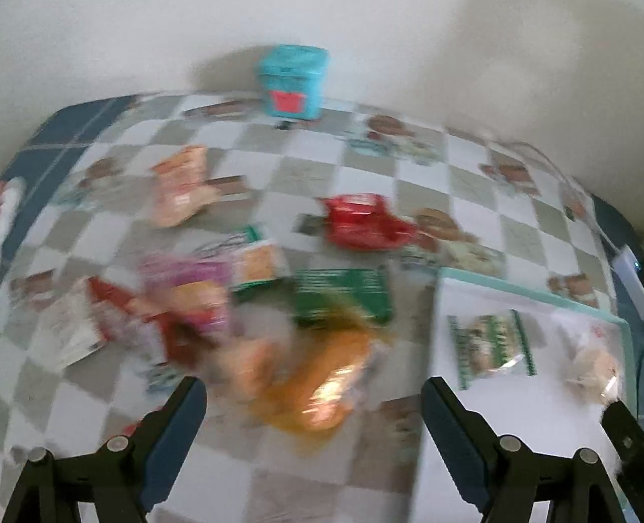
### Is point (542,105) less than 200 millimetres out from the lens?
No.

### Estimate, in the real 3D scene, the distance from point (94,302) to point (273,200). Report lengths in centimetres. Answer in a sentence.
Between point (94,302) and point (273,200), the distance is 20 centimetres.

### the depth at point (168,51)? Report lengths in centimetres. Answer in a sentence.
The range from the camera to point (168,51) is 38 centimetres.

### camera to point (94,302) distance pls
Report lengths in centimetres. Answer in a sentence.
Point (94,302) has a depth from the camera of 20 centimetres.

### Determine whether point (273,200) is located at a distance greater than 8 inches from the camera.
Yes.

